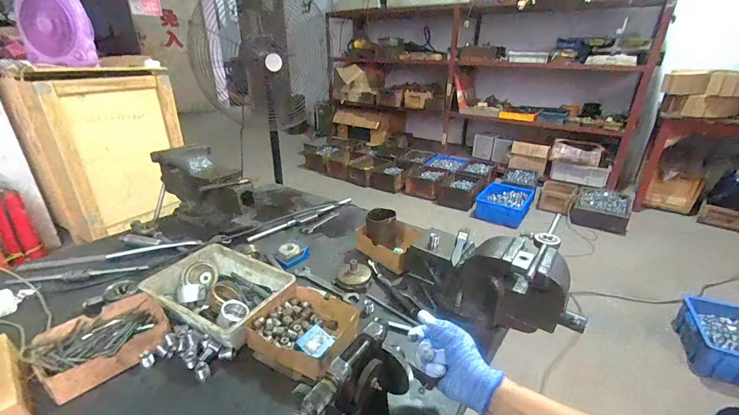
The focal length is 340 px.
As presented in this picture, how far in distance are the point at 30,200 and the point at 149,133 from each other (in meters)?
0.68

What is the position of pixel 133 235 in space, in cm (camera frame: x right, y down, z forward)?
(-62.1, 7.3, 89.9)

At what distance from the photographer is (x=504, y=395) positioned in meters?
0.41

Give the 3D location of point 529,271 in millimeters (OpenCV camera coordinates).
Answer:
(263, 105, 561)

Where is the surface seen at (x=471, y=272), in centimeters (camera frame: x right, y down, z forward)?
(19.0, 12.1, 63.6)

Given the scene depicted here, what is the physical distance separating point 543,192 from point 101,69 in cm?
286.0

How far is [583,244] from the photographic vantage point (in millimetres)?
2058

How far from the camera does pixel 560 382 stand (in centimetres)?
138.1

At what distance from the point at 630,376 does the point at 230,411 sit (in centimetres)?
150.7

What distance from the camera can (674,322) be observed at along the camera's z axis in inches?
55.77

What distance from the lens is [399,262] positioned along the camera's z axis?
771 mm

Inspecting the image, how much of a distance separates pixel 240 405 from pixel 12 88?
78.47 inches

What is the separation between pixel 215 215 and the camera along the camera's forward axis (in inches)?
39.93

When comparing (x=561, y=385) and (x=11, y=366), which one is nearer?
(x=11, y=366)

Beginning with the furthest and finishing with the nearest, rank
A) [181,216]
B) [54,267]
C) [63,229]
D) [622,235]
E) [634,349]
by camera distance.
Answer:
[622,235] → [63,229] → [634,349] → [181,216] → [54,267]

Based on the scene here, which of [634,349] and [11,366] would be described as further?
[634,349]

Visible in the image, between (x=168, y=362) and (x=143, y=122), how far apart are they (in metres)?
1.78

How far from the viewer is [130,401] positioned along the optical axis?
514mm

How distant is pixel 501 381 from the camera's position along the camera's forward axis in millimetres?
421

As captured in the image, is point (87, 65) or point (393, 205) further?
point (393, 205)

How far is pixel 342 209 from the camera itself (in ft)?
3.60

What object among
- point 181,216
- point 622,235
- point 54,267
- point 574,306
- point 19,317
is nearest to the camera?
point 19,317

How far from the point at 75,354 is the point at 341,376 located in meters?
0.48
